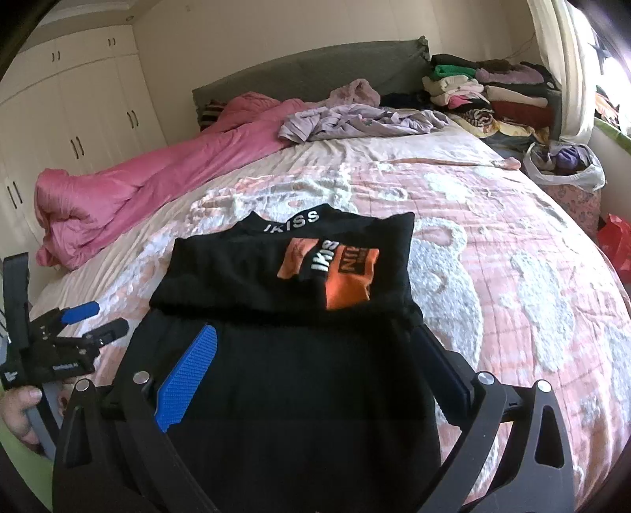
Question: Not the pixel distance, the real one: how far is the spot at pixel (199, 171) from the spot at pixel (373, 444), in cm?
Answer: Best guess: 99.5 cm.

Question: Please identify which of the spot at pixel (373, 444) and the spot at pixel (426, 217) is nearest the camera.
Answer: the spot at pixel (373, 444)

Question: Can you tell how much farther the camera is from the spot at pixel (471, 103) than from the spot at pixel (398, 236), in cm?
Answer: It's 72.2 cm deeper.

Question: Say how far the spot at pixel (426, 217) is from the spot at pixel (471, 103). Measure in cm.
Answer: Straight line: 135.3 cm.

